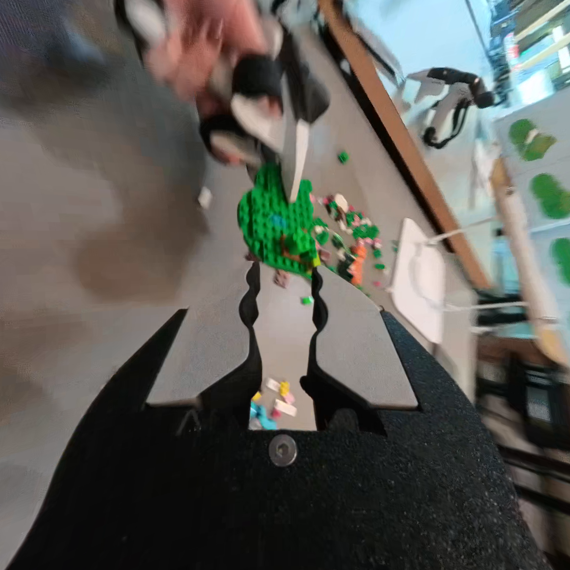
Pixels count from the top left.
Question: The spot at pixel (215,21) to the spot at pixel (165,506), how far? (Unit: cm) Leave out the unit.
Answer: 22.6

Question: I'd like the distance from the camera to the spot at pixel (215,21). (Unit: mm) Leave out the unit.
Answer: 146

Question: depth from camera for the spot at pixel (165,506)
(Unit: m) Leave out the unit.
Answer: 0.042

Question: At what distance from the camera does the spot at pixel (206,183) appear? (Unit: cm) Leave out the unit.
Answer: 24.6

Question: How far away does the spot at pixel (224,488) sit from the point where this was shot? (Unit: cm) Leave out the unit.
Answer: 4.4

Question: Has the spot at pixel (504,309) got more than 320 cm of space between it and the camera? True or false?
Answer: False

